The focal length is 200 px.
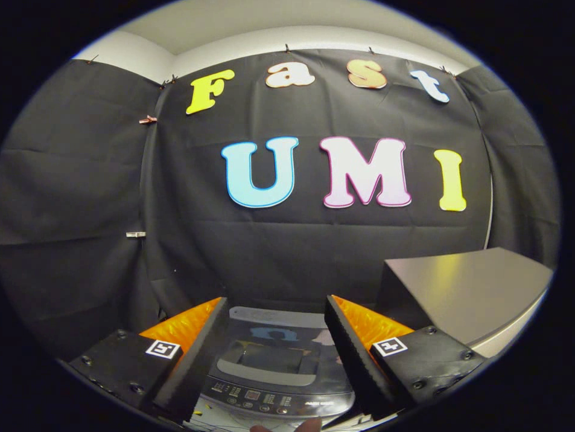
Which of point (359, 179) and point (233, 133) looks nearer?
point (359, 179)

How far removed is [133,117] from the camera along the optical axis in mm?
710

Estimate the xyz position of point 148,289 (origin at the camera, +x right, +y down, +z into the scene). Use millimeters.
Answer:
(-769, 460, 828)

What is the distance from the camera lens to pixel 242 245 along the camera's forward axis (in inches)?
31.43

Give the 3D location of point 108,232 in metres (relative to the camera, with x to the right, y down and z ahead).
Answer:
(-0.856, 0.081, 0.657)

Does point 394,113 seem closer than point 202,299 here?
Yes

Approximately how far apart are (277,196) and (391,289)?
22.55 inches

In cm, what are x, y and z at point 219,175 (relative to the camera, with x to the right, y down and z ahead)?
(-29.2, -20.3, 80.3)

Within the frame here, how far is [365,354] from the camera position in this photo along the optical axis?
0.221ft

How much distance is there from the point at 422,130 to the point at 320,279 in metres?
0.86

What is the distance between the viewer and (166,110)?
0.85m

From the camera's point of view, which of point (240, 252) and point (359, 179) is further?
point (240, 252)

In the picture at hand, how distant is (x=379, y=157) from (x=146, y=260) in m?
1.25

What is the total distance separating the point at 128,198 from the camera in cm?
77.3

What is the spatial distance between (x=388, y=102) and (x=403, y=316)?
92.2cm

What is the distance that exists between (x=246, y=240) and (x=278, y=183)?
29.6 centimetres

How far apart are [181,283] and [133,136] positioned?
0.96m

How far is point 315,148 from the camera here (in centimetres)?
73.2

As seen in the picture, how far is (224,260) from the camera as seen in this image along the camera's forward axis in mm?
815

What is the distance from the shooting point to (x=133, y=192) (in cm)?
80.1

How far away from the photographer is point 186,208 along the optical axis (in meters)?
0.84
